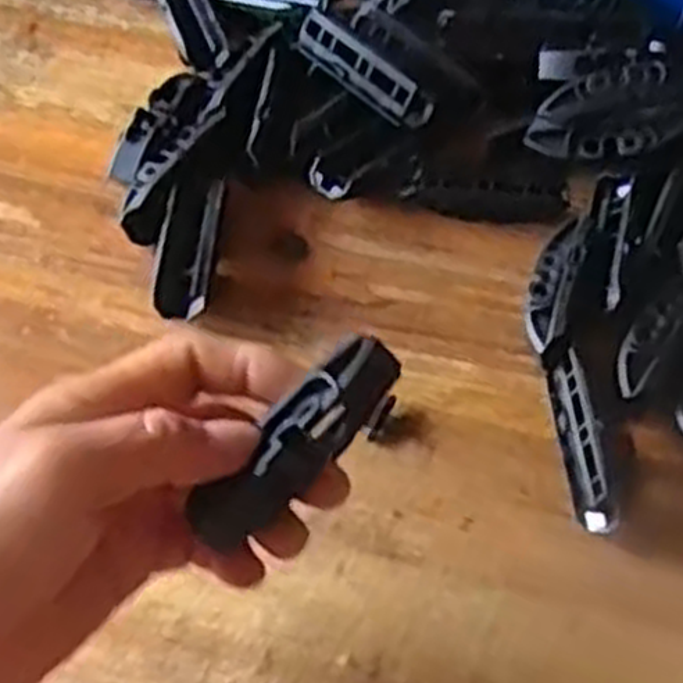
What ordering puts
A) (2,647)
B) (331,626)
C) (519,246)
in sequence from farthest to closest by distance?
(519,246), (331,626), (2,647)

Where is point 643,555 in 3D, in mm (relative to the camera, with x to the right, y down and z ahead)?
(104, 74, 373)

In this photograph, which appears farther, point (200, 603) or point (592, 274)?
point (592, 274)

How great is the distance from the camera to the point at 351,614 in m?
0.364

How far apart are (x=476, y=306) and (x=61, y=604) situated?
0.212m

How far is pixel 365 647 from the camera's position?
0.358 m

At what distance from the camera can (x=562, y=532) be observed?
14.94 inches

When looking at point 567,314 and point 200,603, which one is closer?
point 200,603

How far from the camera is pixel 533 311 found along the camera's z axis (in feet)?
1.370

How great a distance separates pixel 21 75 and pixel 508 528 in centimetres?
31.2

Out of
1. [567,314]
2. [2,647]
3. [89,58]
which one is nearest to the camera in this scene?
[2,647]

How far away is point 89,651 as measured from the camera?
1.160 feet

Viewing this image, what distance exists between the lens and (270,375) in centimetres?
32.1

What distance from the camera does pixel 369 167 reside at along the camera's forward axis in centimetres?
46.2

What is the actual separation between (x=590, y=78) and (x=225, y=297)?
183 mm

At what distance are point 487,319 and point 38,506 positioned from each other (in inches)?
8.55

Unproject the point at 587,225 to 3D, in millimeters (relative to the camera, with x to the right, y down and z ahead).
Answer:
(102, -48, 448)

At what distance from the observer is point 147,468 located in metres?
0.290

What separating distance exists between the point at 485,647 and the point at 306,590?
62mm

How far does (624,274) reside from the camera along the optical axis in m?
0.425

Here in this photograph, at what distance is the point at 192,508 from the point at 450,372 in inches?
5.82

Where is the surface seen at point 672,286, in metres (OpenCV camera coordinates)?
(0.129, -0.021, 0.420)

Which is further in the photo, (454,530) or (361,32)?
(361,32)
